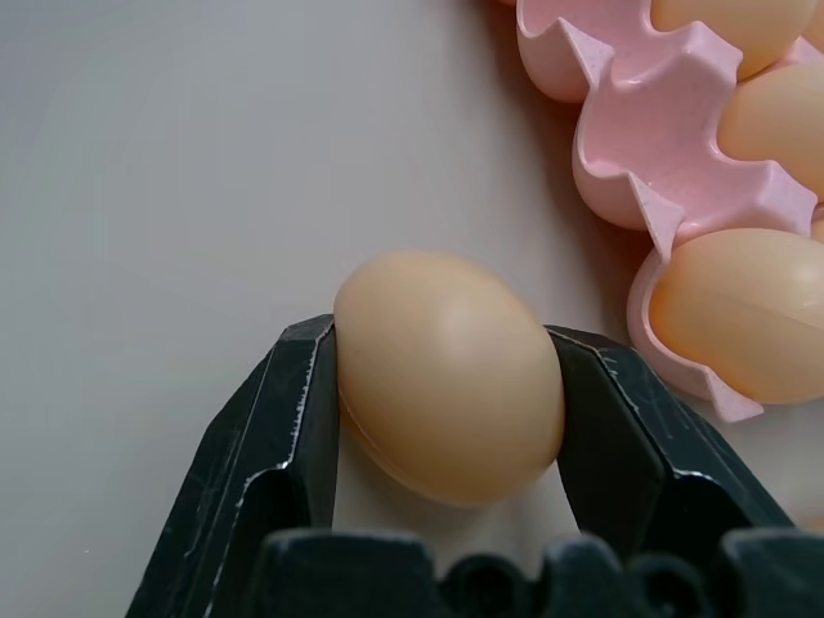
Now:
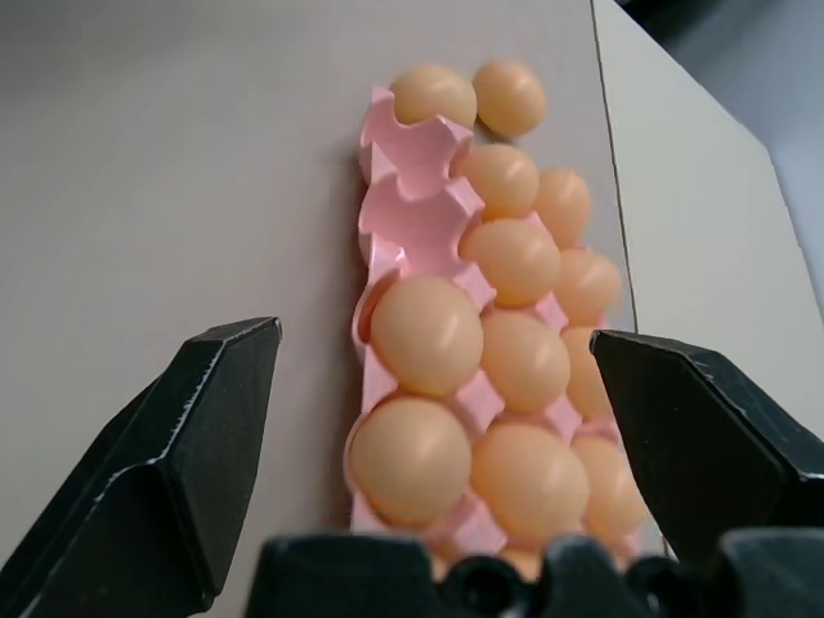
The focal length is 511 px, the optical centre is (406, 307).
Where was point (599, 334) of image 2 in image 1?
on the gripper
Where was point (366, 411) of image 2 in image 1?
[591, 91]
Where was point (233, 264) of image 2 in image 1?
[353, 26]
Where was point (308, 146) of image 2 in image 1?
out of view
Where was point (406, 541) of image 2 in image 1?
on the gripper
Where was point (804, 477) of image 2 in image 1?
on the gripper
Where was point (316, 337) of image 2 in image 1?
[474, 84]
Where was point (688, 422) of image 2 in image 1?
on the gripper
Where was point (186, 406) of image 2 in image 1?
on the gripper
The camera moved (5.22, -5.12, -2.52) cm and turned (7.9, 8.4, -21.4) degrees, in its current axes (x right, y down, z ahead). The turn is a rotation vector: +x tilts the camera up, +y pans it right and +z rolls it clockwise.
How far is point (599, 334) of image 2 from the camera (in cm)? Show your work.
Match in image 1: it moves with the camera, so can't triangulate
Depth by eye ≈ 10.4 cm
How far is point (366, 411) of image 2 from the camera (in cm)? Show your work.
Match in image 1: (591, 91)
Lens distortion: small
With the camera's turn undone = (591, 91) rotated by (-7.9, -8.4, 21.4) degrees = (553, 238)
Shift in x = 553 - 366 = 187 px
Pixels from centre = 553 - 406 = 147 px
Depth = (focal length * move right - pixels from centre * move ahead) / shift = (511 * 5.22 - 147 * (-2.52)) / 187 = (2667.42 - (-370.44)) / 187 = 3037.86 / 187 = 16.2 cm
